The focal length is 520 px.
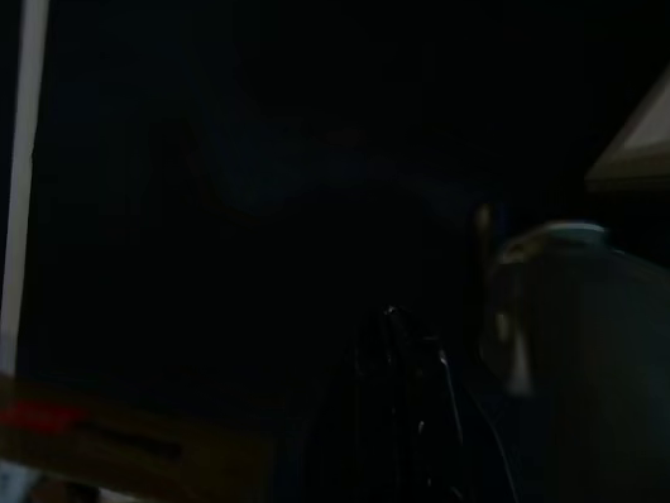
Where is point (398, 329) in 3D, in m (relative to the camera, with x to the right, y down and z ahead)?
(0.011, 0.013, 0.087)

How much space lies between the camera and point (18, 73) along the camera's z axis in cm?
62.7

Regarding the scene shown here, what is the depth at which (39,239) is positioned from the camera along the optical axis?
2.178 ft

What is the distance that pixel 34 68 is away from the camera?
622mm

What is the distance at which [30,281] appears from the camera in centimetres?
68.1

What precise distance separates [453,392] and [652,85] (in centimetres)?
54.2

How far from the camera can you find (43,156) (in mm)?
638

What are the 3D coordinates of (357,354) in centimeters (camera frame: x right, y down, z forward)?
(0.4, 1.8, 9.1)

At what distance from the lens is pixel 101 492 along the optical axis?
1.888 feet

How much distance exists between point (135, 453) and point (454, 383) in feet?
1.971

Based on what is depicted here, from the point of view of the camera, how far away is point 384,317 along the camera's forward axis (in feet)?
0.310

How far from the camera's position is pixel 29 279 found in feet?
2.235

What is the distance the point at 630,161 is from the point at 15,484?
750 mm

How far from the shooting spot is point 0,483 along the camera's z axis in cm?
59.6

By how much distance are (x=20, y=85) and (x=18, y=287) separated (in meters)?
0.262

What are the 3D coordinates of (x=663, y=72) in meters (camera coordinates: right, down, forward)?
(0.317, -0.173, 0.486)
